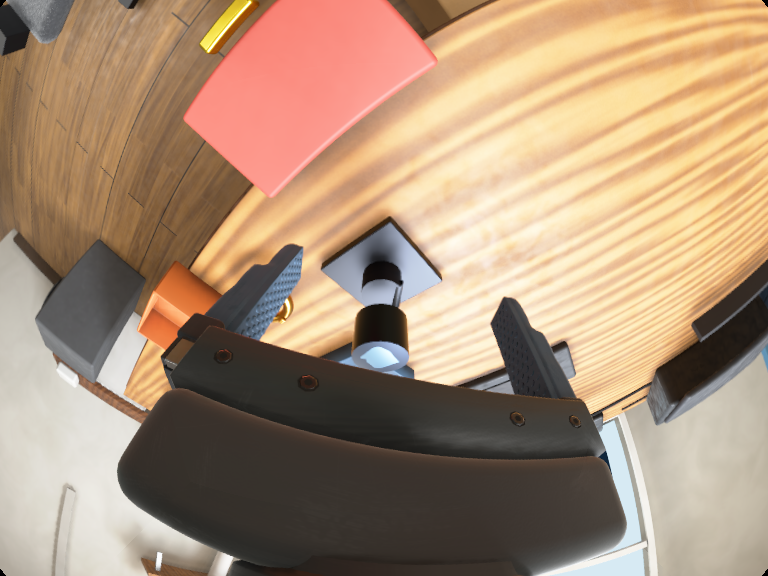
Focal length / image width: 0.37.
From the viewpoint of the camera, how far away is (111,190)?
99.5 centimetres

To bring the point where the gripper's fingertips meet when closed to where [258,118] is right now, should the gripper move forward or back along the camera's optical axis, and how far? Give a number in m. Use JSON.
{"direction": "forward", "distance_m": 0.047}

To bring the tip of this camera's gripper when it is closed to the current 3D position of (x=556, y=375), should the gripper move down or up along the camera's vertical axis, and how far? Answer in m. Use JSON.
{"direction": "down", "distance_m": 0.036}

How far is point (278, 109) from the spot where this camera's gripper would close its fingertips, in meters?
0.183

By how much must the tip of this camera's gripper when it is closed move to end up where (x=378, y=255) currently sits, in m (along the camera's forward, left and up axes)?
(0.209, 0.017, 0.041)

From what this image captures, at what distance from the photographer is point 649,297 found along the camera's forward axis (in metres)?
0.433

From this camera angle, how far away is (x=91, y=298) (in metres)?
1.053

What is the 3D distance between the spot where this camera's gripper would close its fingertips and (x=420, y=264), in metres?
0.223

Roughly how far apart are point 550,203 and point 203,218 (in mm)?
1406

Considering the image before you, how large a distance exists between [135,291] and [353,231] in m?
1.833

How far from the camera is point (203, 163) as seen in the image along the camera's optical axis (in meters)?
0.982

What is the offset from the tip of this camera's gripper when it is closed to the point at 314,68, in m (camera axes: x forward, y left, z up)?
(0.021, 0.064, 0.171)

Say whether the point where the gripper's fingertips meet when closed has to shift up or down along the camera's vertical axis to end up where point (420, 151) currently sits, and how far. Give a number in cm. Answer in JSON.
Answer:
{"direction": "up", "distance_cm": 14.6}

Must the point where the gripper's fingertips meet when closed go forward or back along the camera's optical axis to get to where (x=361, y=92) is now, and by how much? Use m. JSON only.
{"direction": "forward", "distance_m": 0.037}

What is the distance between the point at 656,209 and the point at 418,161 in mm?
395

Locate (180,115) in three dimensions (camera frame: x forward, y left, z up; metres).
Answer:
(0.816, 0.836, 0.709)

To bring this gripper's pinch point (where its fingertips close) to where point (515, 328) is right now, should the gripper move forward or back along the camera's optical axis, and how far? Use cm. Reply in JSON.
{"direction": "back", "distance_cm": 2.5}

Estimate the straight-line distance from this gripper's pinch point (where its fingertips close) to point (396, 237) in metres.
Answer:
0.199

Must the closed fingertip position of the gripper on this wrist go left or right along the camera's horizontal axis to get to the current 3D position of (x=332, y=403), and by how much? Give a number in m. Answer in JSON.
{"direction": "left", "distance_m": 0.021}

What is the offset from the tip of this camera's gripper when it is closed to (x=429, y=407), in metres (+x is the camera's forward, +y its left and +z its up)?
(-0.093, 0.000, -0.027)
